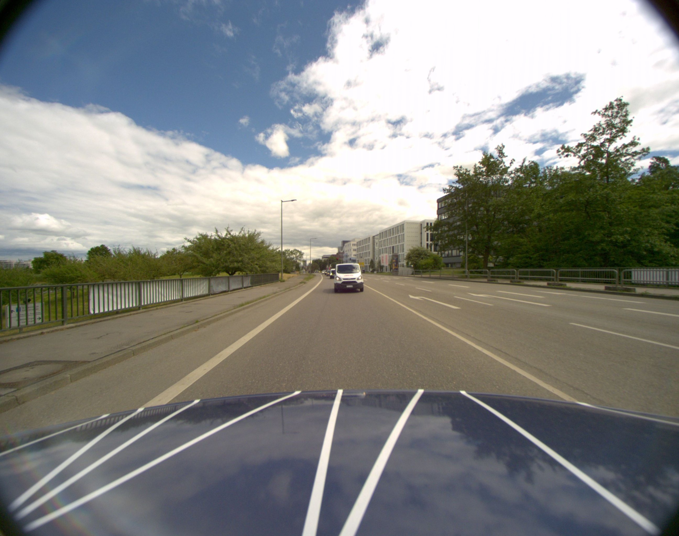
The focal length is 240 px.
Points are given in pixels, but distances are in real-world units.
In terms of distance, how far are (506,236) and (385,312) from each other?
89.4ft

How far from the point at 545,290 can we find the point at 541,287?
777mm

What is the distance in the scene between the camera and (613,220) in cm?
2058

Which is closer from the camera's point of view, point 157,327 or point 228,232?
point 157,327

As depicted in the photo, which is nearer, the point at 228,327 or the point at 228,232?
the point at 228,327

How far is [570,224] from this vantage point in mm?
25202

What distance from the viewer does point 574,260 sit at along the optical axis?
2096 centimetres

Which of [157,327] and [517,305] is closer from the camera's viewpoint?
[157,327]

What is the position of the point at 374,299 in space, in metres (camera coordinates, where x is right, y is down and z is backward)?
(1.81, 1.55, -12.92)

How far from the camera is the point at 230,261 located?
23285 mm

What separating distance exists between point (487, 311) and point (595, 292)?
789 cm

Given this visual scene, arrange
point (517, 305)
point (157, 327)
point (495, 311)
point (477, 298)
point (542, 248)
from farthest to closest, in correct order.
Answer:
point (542, 248) → point (477, 298) → point (517, 305) → point (495, 311) → point (157, 327)

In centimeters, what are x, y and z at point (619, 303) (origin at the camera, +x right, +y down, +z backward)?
(1081, 127, -926)

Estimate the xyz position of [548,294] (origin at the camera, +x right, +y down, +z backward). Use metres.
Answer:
(10.79, 1.25, -12.41)

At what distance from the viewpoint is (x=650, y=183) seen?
61.9 ft

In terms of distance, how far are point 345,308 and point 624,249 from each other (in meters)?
26.2

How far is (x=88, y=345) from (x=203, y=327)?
7.29 ft

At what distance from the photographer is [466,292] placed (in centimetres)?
1454

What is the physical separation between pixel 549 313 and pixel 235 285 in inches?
624

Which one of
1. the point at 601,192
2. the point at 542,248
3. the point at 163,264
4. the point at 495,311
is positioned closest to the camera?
the point at 495,311

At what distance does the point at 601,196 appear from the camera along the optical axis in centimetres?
1769

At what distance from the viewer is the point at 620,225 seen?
20119mm

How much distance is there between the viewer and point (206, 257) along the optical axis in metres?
25.6
